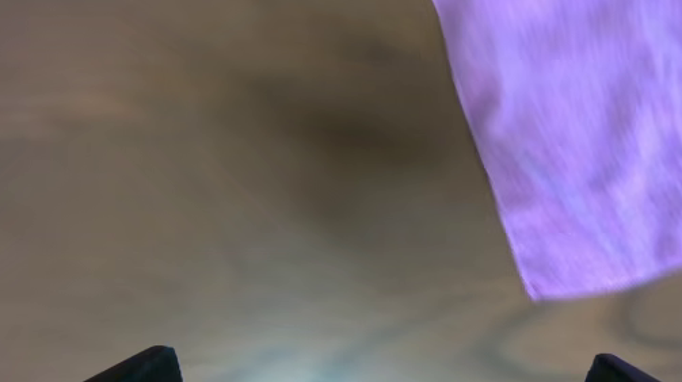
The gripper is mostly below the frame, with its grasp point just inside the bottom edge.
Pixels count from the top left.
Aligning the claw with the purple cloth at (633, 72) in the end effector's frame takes 185 mm right and 27 mm up.
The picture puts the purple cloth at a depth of 318 mm.
